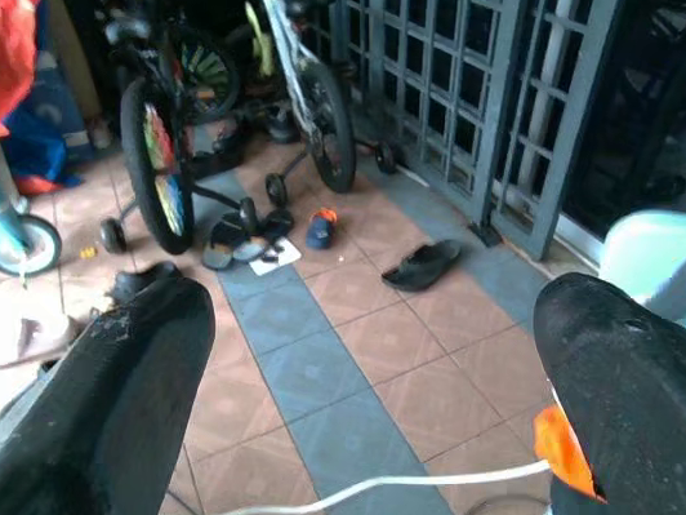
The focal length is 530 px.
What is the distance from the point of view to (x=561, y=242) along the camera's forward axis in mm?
1345

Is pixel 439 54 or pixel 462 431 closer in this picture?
pixel 462 431

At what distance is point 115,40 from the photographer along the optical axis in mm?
1343

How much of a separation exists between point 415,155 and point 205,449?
1.035 meters

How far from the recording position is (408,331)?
1.182 metres

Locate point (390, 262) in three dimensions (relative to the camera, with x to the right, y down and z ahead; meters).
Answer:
(0.123, 0.014, 1.354)

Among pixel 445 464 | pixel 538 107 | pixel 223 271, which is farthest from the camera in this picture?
pixel 223 271

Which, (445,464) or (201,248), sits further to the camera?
(201,248)

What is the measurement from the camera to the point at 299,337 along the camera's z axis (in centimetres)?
118.8

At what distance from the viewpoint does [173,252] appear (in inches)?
52.18

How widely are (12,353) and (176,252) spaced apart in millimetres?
430

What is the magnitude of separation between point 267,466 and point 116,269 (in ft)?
2.466

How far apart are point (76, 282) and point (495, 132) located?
114.1 centimetres

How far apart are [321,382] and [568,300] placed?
103.5cm

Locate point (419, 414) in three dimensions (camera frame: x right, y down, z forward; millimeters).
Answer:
(152, 310, 1019)

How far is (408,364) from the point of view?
1112 mm

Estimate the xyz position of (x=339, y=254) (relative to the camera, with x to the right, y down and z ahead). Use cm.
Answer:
(-0.7, -0.6, 139.4)

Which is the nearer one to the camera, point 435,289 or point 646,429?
point 646,429

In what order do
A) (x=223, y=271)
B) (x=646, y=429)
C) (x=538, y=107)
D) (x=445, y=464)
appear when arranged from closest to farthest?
(x=646, y=429), (x=445, y=464), (x=538, y=107), (x=223, y=271)

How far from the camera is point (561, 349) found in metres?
0.090

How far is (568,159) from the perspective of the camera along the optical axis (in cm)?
111.5

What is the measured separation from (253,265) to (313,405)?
47.0cm

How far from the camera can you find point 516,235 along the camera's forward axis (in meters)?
1.330
